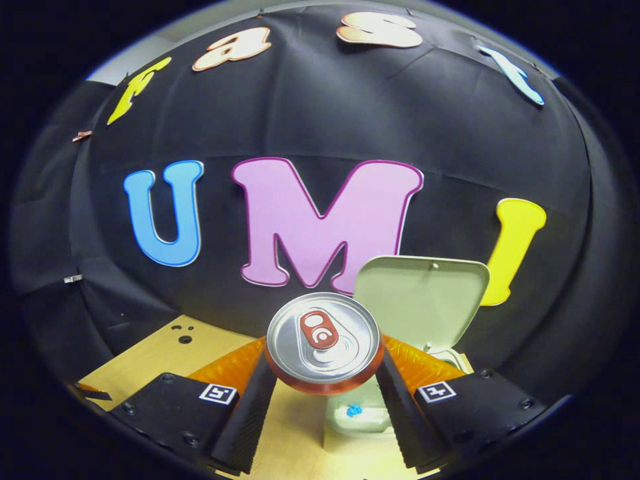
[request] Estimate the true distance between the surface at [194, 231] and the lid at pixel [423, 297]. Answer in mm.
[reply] 486 mm
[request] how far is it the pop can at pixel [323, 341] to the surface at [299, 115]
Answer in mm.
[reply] 393 mm
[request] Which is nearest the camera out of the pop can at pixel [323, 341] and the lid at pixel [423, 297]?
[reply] The pop can
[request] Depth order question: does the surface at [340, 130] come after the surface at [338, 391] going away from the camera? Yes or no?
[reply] Yes
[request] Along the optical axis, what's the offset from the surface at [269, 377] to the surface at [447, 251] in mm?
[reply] 267 mm
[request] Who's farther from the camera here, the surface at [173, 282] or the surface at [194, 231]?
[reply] The surface at [173, 282]
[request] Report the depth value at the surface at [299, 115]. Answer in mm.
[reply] 327 mm
